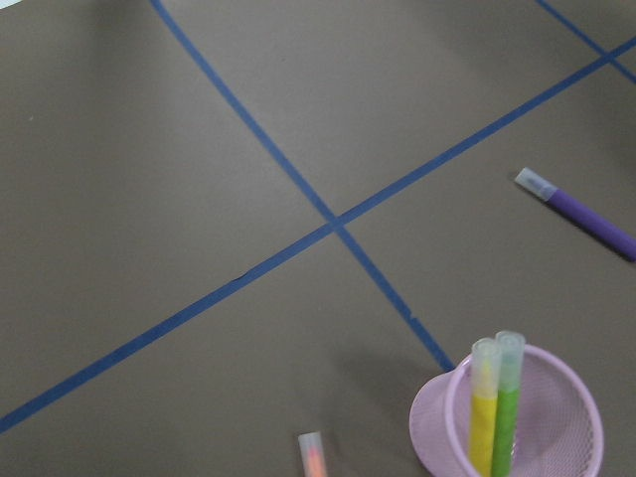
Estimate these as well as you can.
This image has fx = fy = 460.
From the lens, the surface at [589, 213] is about 17.1 in away.
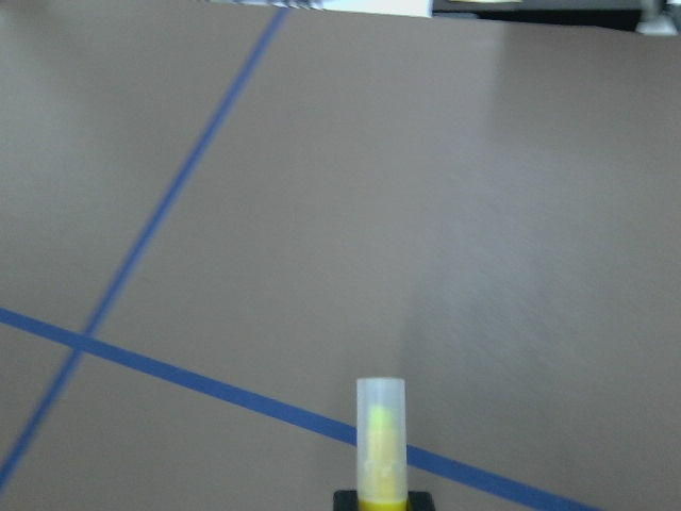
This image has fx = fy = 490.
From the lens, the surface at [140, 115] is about 19.5 in away.
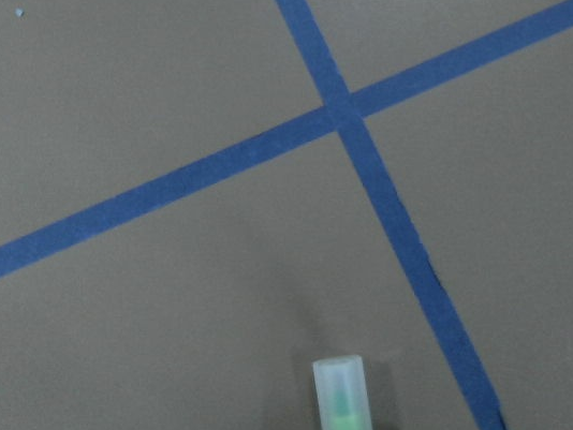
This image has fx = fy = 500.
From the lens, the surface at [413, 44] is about 7.0 in away.
